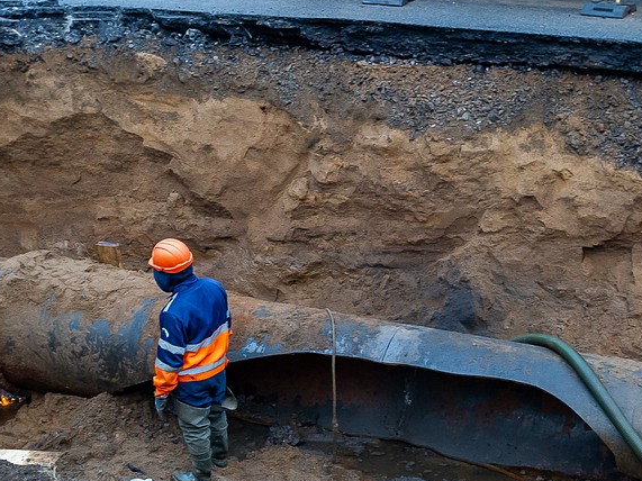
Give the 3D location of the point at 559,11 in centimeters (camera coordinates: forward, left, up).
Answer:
(851, -202, 193)

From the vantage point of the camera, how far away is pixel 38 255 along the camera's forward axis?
690 cm

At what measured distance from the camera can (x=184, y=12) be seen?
319 inches

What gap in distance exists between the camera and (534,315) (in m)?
7.28

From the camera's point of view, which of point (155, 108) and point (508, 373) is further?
point (155, 108)

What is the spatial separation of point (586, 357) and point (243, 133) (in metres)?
3.43

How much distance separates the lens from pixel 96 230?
27.6 feet

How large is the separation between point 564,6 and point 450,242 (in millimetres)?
2622

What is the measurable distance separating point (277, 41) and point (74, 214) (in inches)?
87.5

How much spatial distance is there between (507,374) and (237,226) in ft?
10.7

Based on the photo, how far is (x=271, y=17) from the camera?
7.82 meters

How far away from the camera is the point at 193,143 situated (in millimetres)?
8032

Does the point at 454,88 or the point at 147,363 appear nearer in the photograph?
the point at 147,363

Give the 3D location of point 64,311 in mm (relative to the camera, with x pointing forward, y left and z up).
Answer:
(6472, 1626, -459)

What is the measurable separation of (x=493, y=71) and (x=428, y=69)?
0.48 meters

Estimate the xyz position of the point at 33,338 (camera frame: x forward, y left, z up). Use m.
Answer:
(6.50, 1.83, -0.63)

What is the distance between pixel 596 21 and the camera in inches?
317

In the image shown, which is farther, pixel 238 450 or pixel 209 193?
pixel 209 193

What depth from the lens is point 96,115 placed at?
8150 mm

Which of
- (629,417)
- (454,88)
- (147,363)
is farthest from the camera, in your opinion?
(454,88)

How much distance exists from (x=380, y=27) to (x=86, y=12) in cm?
243

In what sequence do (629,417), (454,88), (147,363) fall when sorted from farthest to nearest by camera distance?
(454,88) > (147,363) > (629,417)

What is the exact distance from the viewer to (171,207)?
27.1 feet
